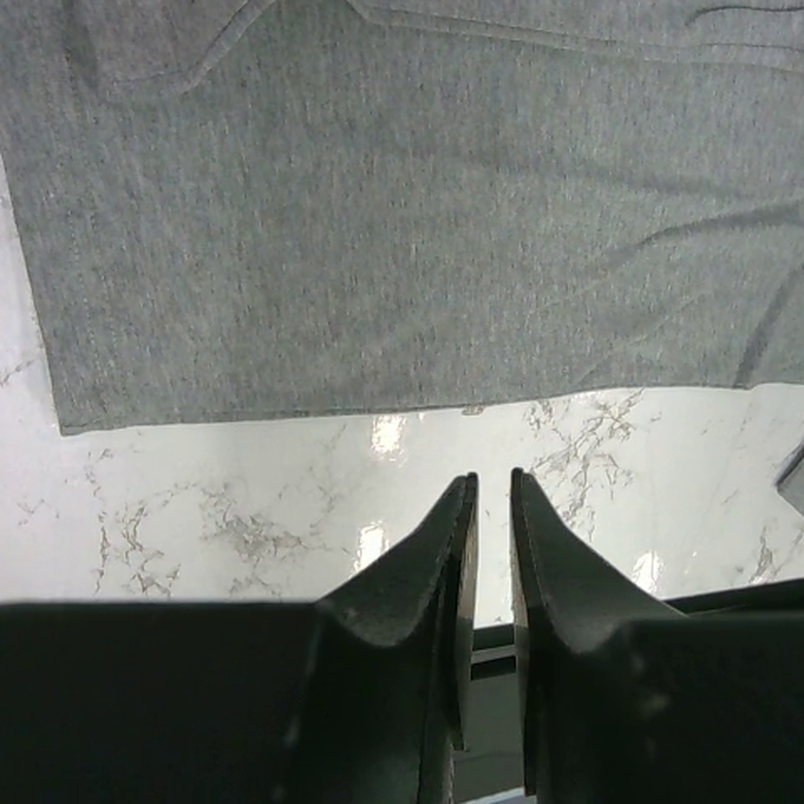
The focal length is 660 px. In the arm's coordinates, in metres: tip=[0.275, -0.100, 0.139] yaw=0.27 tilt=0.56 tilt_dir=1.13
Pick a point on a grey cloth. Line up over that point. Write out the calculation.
Grey cloth: at (293, 208)
Going straight down, the gripper lands at: (369, 315)
Offset right in the picture: about -0.022 m
Offset up in the picture: about 0.043 m
Picture right, in the arm's axes = (cos(yaw), sin(yaw)) = (cos(0.27), sin(0.27)) = (0.964, 0.267)
Picture up, in the arm's axes = (-sin(yaw), cos(yaw)) = (-0.267, 0.964)
Move = offset right * picture right + offset up * picture up = -0.022 * (0.964, 0.267) + 0.043 * (-0.267, 0.964) = (-0.033, 0.036) m
Goal = tip + move = (0.275, -0.100) + (-0.033, 0.036) = (0.242, -0.064) m
Length of the move = sqrt((-0.033)^2 + 0.036^2) = 0.049 m
Lined up before the move (within 0.02 m)? 0.049 >= 0.02, so no
